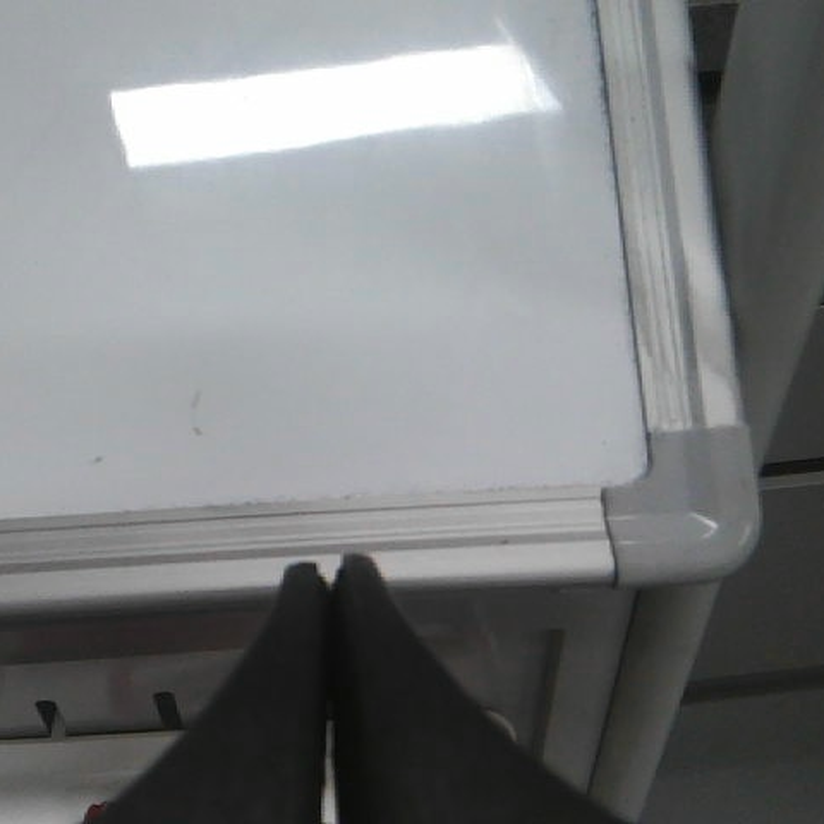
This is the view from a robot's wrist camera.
Operator: Determine if the end effector, advanced 1.2 in along its pointing direction, would still be short of the grey post @ <792, 224>. (yes/no)
Robot: yes
Operator: How far should you strafe to line up with the grey post @ <792, 224>? [inches] Number only. Positive means left.
Robot: -3.6
Operator: Vertically, in the gripper's view, how far is the grey post @ <792, 224> from the jaws' center line? [inches] Number only. Count up as positive.
Robot: +1.7
